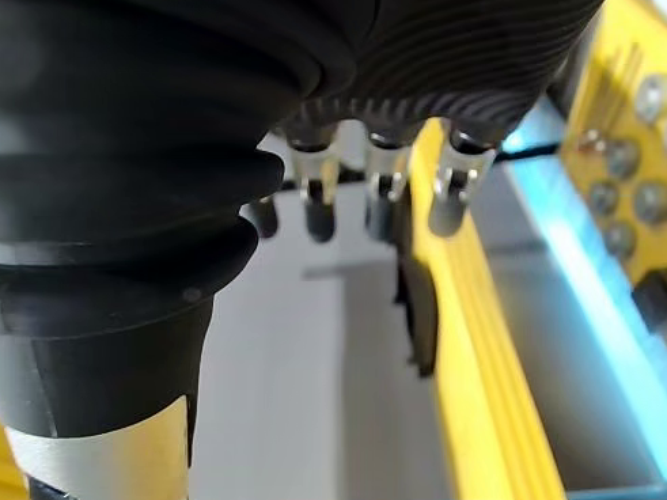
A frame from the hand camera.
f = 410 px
**Question:** Camera-wise, the surface at <190, 333> or the surface at <53, 116>, which is closer?
a: the surface at <190, 333>
b: the surface at <53, 116>
**Answer:** b

**Question:** am i right that the surface at <135, 356> is further from camera than the surface at <655, 108>
a: No
b: Yes
**Answer:** a

**Question:** Which lies at the greater depth: the surface at <645, 231> or the surface at <87, 473>?
a: the surface at <645, 231>
b: the surface at <87, 473>
**Answer:** a

**Question:** How far back from the lens is the surface at <533, 19>?
a: 65 millimetres
b: 106 millimetres
c: 24 millimetres
d: 40 millimetres
**Answer:** a

